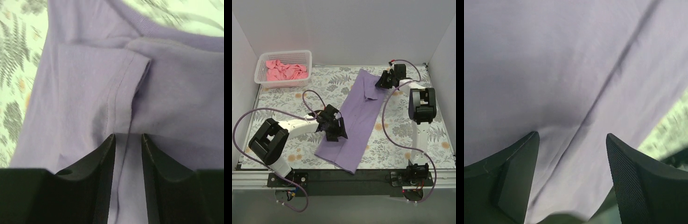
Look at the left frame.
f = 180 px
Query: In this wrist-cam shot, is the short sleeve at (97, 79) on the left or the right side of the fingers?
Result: Left
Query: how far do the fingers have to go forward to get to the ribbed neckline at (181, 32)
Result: Around 46 millimeters
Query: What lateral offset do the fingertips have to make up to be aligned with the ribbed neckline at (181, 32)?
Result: Right 38 millimeters
